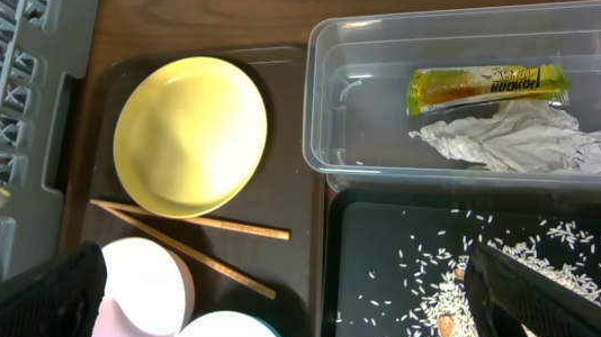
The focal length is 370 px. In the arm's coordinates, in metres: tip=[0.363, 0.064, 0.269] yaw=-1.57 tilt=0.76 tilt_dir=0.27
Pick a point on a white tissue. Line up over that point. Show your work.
White tissue: at (529, 140)
Going straight down, the gripper lands at: (352, 259)
Error right in the picture ≈ 0.162 m
Error up in the picture ≈ 0.102 m
Picture right, in the arm's axes = (cos(yaw), sin(yaw)) = (cos(-1.57), sin(-1.57)) = (0.001, -1.000)
Picture up, in the arm's axes = (-sin(yaw), cos(yaw)) = (1.000, 0.001)
Move = error right × picture right + error up × picture up = 0.162 × (0.001, -1.000) + 0.102 × (1.000, 0.001) = (0.102, -0.162) m
Goal = tip + move = (0.363, 0.064) + (0.102, -0.162) = (0.465, -0.098) m
Distance to move = √(0.102² + (-0.162)²) = 0.191 m
Lined up before the move (within 0.02 m)? 0.191 ≥ 0.02, so no
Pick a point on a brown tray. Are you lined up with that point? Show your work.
Brown tray: at (279, 200)
Going straight down, the gripper lands at: (352, 259)
Error right in the picture ≈ -0.073 m
Error up in the picture ≈ 0.059 m
Picture right, in the arm's axes = (cos(yaw), sin(yaw)) = (cos(-1.57), sin(-1.57)) = (0.001, -1.000)
Picture up, in the arm's axes = (-sin(yaw), cos(yaw)) = (1.000, 0.001)
Move = error right × picture right + error up × picture up = -0.073 × (0.001, -1.000) + 0.059 × (1.000, 0.001) = (0.059, 0.073) m
Goal = tip + move = (0.363, 0.064) + (0.059, 0.073) = (0.422, 0.137) m
Distance to move = √(0.059² + 0.073²) = 0.094 m
Lined up (within 0.02 m)? 0.094 ≥ 0.02, so no
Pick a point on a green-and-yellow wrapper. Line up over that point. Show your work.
Green-and-yellow wrapper: at (467, 85)
Going straight down, the gripper lands at: (352, 259)
Error right in the picture ≈ 0.116 m
Error up in the picture ≈ 0.157 m
Picture right, in the arm's axes = (cos(yaw), sin(yaw)) = (cos(-1.57), sin(-1.57)) = (0.001, -1.000)
Picture up, in the arm's axes = (-sin(yaw), cos(yaw)) = (1.000, 0.001)
Move = error right × picture right + error up × picture up = 0.116 × (0.001, -1.000) + 0.157 × (1.000, 0.001) = (0.157, -0.116) m
Goal = tip + move = (0.363, 0.064) + (0.157, -0.116) = (0.520, -0.052) m
Distance to move = √(0.157² + (-0.116)²) = 0.195 m
Lined up before the move (within 0.02 m)? 0.195 ≥ 0.02, so no
